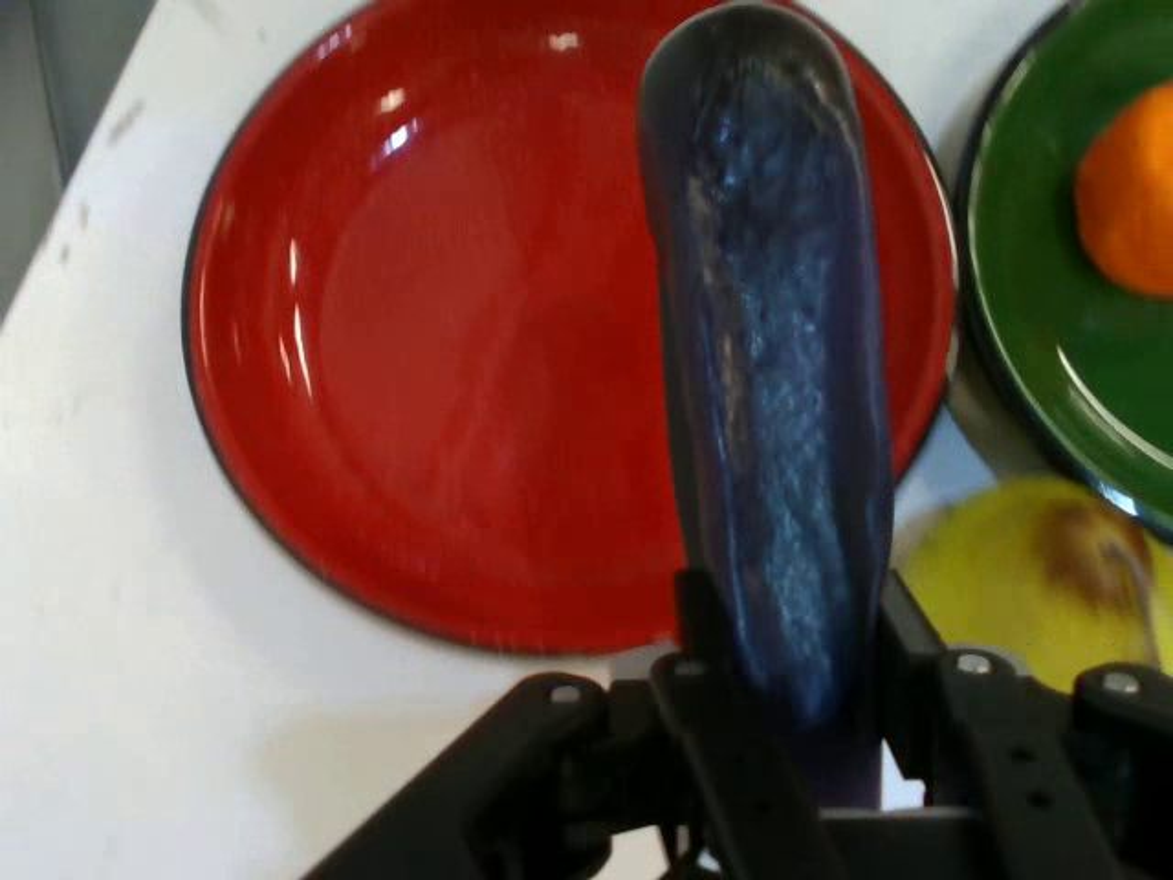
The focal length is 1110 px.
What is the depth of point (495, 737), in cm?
12.4
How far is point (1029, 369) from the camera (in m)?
0.34
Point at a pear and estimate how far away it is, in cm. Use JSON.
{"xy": [1045, 578], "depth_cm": 26.8}
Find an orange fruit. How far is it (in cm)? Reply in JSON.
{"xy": [1133, 182], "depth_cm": 33.6}
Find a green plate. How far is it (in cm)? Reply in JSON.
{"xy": [1027, 255], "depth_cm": 36.3}
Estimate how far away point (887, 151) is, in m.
0.36
